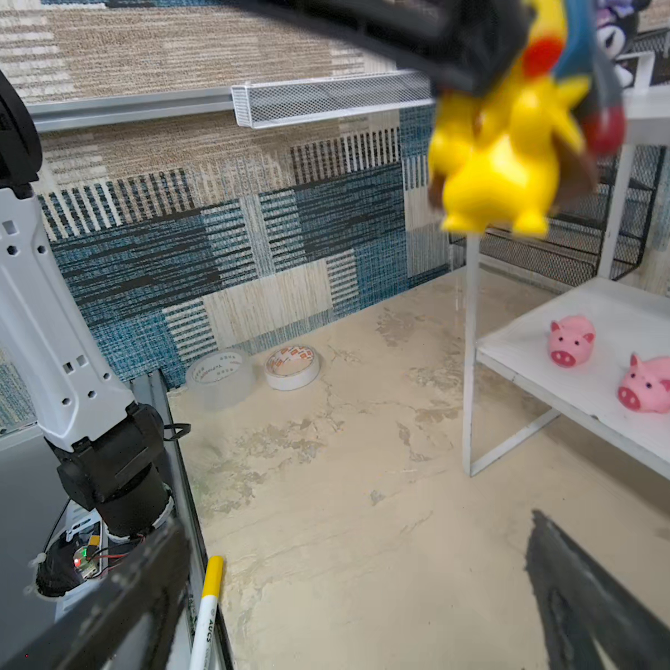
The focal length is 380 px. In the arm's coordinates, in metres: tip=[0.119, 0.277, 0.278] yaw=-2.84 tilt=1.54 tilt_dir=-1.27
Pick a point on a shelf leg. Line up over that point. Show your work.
Shelf leg: at (474, 291)
Going straight down, the gripper lands: below the image
Offset right in the image ~ 0.095 m
Offset up in the image ~ 0.230 m
Image right, in the arm's axes = (cos(yaw), sin(yaw)) = (cos(-2.84), sin(-2.84)) = (-0.955, -0.297)
Image up, in the arm's axes = (-sin(yaw), cos(yaw)) = (0.297, -0.955)
Move = offset right * image right + offset up * image up = 0.095 * (-0.955, -0.297) + 0.230 * (0.297, -0.955) = (-0.022, -0.248) m
Goal = tip + move = (0.119, 0.277) + (-0.022, -0.248) = (0.097, 0.029) m
Length of the move = sqrt((-0.022)**2 + (-0.248)**2) = 0.249 m
Lined up to begin with (within 0.02 m)? 0.249 >= 0.02, so no
